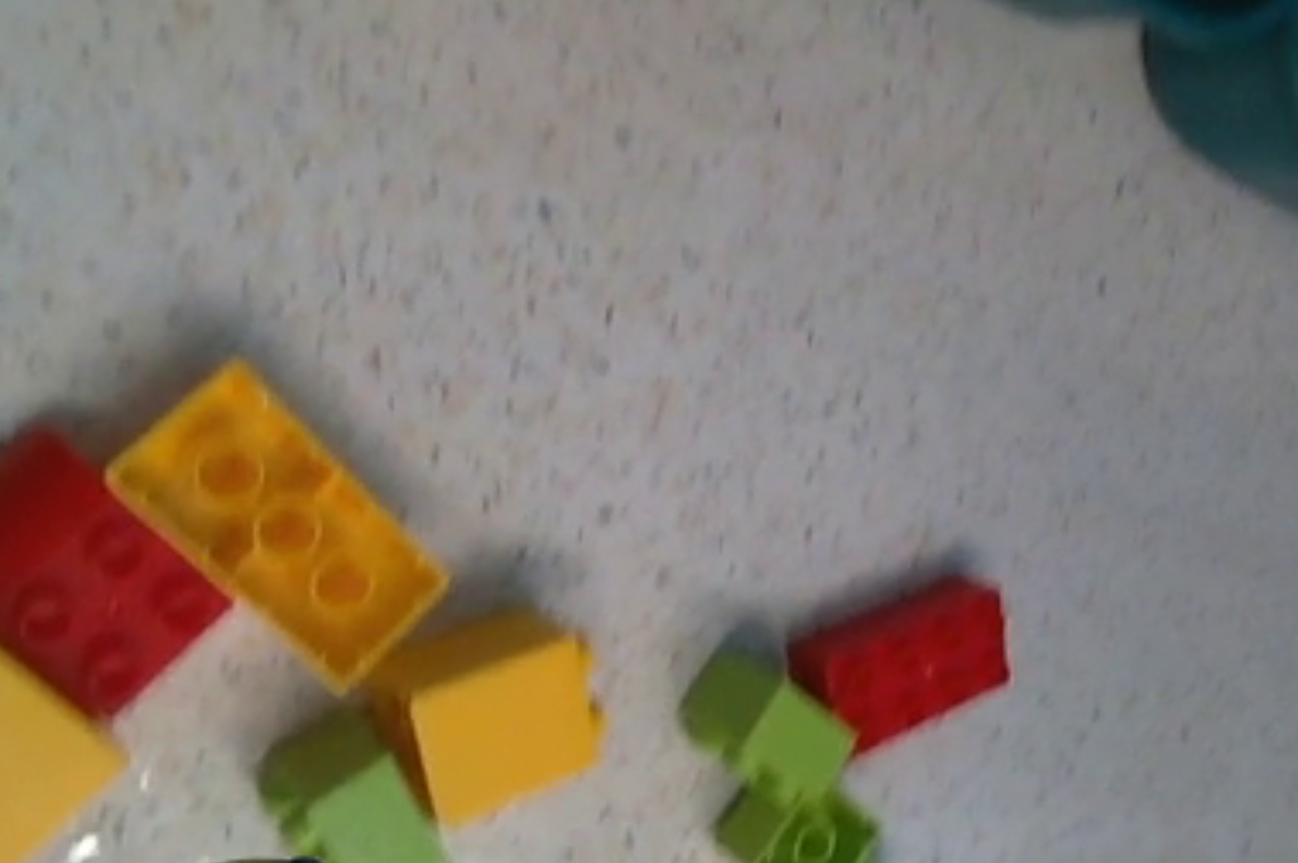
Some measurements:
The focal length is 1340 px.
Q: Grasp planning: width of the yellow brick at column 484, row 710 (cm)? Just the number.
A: 4.4
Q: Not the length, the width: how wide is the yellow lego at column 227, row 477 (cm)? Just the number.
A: 3.2
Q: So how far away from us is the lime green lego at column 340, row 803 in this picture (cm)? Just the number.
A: 26.5
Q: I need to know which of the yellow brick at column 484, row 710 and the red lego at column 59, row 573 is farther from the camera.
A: yellow brick
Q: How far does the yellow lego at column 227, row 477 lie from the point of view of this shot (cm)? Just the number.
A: 25.5
